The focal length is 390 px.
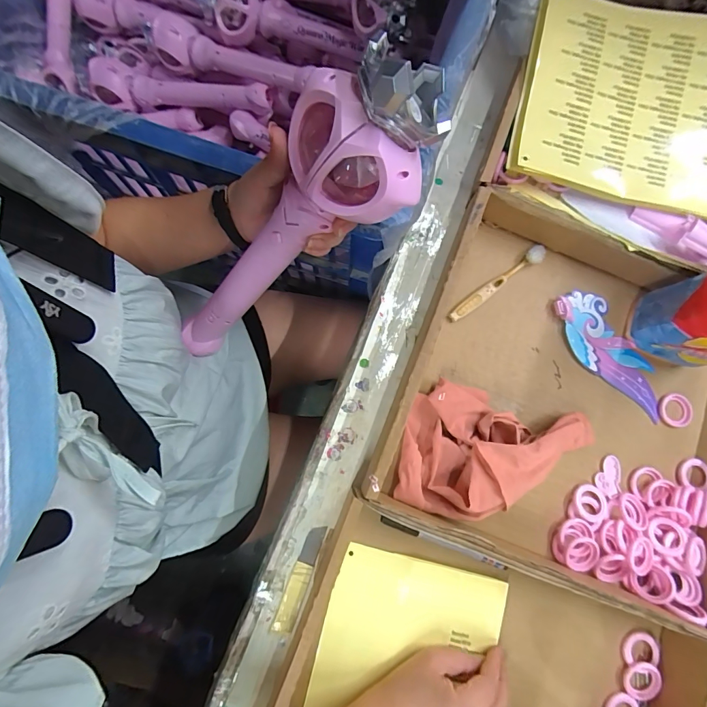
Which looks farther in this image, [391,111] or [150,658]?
[150,658]

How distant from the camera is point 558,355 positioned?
0.445 m

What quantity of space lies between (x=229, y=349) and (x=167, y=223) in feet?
0.562

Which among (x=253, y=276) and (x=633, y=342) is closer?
(x=253, y=276)

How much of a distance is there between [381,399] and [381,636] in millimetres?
232

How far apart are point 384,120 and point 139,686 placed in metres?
1.066

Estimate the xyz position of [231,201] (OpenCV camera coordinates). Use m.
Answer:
(-0.107, -0.134, 0.340)

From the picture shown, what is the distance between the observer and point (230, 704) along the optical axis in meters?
0.371

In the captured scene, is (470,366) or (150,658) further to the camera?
(150,658)

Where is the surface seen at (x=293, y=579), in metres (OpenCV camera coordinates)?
(-0.059, 0.226, 0.387)

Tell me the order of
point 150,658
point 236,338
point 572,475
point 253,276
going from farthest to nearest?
1. point 150,658
2. point 236,338
3. point 572,475
4. point 253,276

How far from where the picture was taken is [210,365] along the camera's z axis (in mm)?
458

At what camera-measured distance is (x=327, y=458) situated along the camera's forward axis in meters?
0.413

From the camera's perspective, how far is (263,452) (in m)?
0.513

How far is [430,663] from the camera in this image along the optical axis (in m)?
0.358

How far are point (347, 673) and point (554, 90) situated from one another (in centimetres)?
63.9

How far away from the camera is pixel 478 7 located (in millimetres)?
409

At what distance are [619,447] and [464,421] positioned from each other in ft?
0.599

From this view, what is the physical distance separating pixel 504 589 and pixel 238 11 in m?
0.915

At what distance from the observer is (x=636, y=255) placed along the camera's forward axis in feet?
1.374

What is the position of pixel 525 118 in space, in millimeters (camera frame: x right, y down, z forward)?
(188, -257, 424)

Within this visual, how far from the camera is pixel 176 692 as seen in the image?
2.568ft

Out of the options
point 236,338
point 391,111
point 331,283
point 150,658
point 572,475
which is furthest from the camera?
point 150,658
